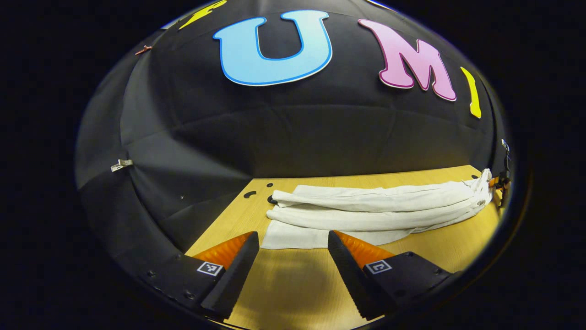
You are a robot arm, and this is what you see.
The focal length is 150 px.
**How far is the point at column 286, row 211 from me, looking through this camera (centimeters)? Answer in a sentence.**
The distance between the lens and the point at column 286, row 211 is 35.1 centimeters.

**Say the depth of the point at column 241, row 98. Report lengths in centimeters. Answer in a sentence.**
Seen from the camera, the point at column 241, row 98 lies at a depth of 32.6 centimeters.

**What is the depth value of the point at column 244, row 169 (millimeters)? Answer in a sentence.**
The camera is separated from the point at column 244, row 169 by 508 millimeters.

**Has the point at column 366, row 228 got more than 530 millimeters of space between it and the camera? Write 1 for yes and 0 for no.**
0

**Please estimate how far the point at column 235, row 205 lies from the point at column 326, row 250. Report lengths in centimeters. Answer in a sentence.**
The 3D distance between the point at column 235, row 205 and the point at column 326, row 250 comes to 29.9 centimeters.

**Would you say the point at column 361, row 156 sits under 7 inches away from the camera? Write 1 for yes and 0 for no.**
0

